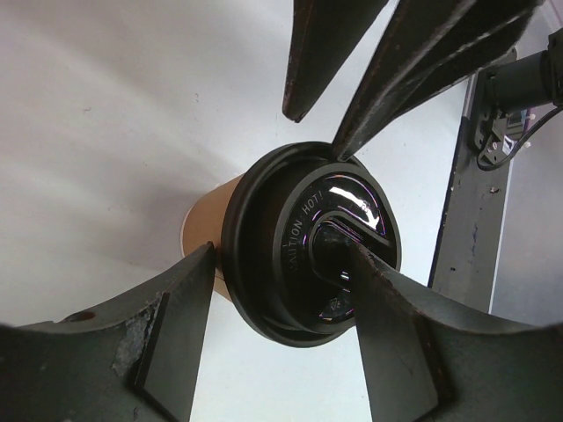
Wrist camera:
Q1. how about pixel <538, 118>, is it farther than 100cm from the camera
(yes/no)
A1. no

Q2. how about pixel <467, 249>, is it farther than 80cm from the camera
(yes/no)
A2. no

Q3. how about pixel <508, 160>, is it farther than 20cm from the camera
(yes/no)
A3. yes

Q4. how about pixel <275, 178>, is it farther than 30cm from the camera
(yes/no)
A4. no

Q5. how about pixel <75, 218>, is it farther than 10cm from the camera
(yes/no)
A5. yes

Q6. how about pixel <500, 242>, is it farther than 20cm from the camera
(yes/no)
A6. yes

